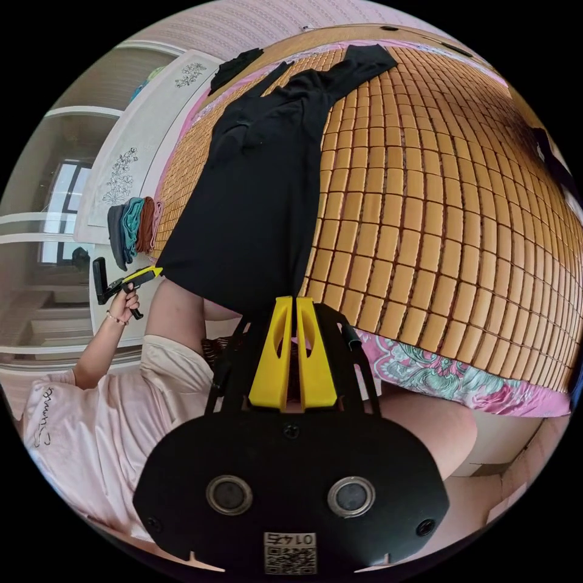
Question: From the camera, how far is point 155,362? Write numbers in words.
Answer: two hundred seventy-six millimetres

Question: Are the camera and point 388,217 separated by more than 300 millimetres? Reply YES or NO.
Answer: NO

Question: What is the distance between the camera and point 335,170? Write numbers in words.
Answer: one hundred seventy millimetres

